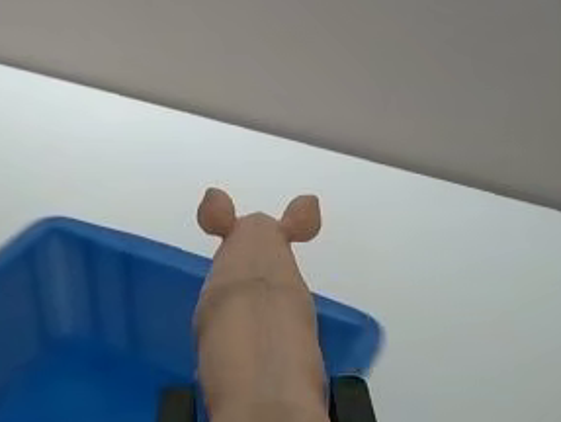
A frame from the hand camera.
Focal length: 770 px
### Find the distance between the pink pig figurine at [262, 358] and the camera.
Its depth is about 6.1 inches.

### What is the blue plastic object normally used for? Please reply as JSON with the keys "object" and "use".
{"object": "blue plastic bin", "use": "holding or storing items"}

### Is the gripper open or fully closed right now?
Partly open, around a toy

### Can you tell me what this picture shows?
A gripper's two dark fingers are on either side of a pinkish-tan toy animal with two rounded ears, over or near a blue plastic bin on a white surface.

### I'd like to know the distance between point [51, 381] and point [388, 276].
I'd say 8.1 inches.

